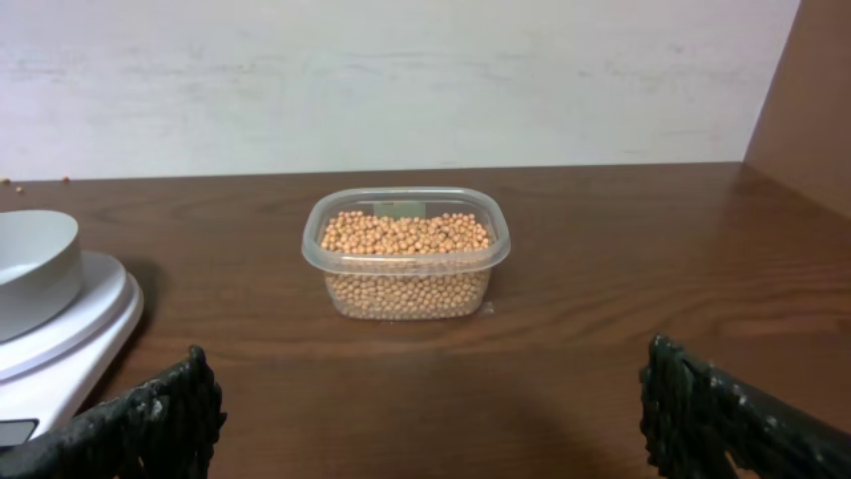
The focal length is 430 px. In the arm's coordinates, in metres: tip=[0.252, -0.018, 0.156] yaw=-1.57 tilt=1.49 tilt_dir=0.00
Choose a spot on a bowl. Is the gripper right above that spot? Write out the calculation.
Bowl: pixel (40, 245)
Going straight down, the gripper lands: below the image
Error right in the image ≈ -0.297 m
Error up in the image ≈ 0.219 m
Image right, in the arm's axes = (cos(yaw), sin(yaw)) = (cos(-1.57), sin(-1.57)) = (0.001, -1.000)
Image up, in the arm's axes = (-sin(yaw), cos(yaw)) = (1.000, 0.001)
Move = error right × image right + error up × image up = -0.297 × (0.001, -1.000) + 0.219 × (1.000, 0.001) = (0.219, 0.297) m
Target = tip + move = (0.252, -0.018) + (0.219, 0.297) = (0.471, 0.279) m
Distance to move = √(0.219² + 0.297²) = 0.369 m
Lined up (within 0.02 m)? 0.369 ≥ 0.02, so no
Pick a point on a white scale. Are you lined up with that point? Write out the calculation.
White scale: pixel (57, 358)
Going straight down, the gripper lands: below the image
Error right in the image ≈ -0.245 m
Error up in the image ≈ 0.144 m
Image right, in the arm's axes = (cos(yaw), sin(yaw)) = (cos(-1.57), sin(-1.57)) = (0.001, -1.000)
Image up, in the arm's axes = (-sin(yaw), cos(yaw)) = (1.000, 0.001)
Move = error right × image right + error up × image up = -0.245 × (0.001, -1.000) + 0.144 × (1.000, 0.001) = (0.144, 0.245) m
Target = tip + move = (0.252, -0.018) + (0.144, 0.245) = (0.396, 0.227) m
Distance to move = √(0.144² + 0.245²) = 0.284 m
Lined up (within 0.02 m)? 0.284 ≥ 0.02, so no
